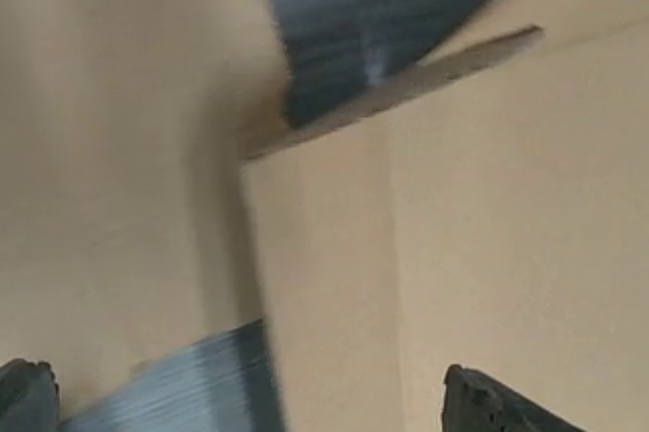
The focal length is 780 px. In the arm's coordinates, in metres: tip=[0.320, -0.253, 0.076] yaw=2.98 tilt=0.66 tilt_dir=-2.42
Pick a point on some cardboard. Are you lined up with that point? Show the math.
Cardboard: pixel (632, 214)
Going straight down, the gripper lands at: (141, 275)
Gap right in the image ~ 0.182 m
Gap up in the image ~ -0.006 m (as if seen from straight overhead; perspective puts the point's pixel above the landing spot)
Image right, in the arm's axes = (cos(yaw), sin(yaw)) = (cos(2.98), sin(2.98)) = (-0.987, 0.161)
Image up, in the arm's axes = (-sin(yaw), cos(yaw)) = (-0.161, -0.987)
Move = gap right * image right + gap up * image up = 0.182 * (-0.987, 0.161) + (-0.006) * (-0.161, -0.987) = (-0.179, 0.035) m
Target = tip + move = (0.320, -0.253) + (-0.179, 0.035) = (0.141, -0.218) m
Distance to move = sqrt((-0.179)**2 + 0.035**2) = 0.182 m
Lined up (within 0.02 m)? 0.182 >= 0.02, so no
